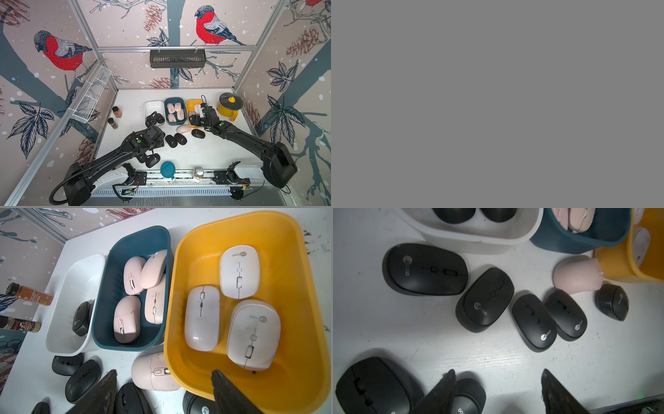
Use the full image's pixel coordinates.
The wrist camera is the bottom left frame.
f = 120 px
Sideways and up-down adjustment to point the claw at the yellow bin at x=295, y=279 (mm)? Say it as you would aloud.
One hundred sixty-three millimetres right, fifty-five millimetres up.
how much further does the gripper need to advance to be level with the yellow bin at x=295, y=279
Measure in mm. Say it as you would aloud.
Eighty-four millimetres.
